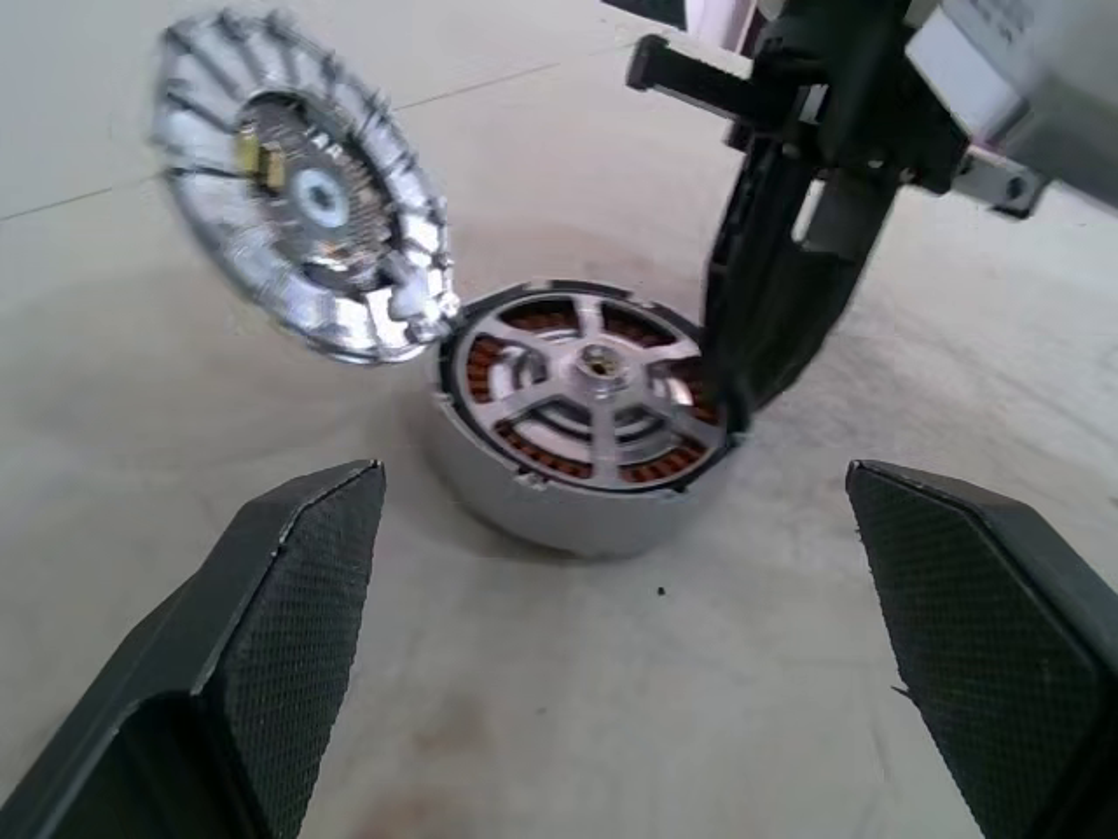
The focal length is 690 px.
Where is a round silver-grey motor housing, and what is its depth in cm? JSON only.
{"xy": [561, 497], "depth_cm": 18.0}
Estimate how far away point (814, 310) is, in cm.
18.3
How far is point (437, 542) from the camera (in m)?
0.19
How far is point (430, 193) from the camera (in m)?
0.21
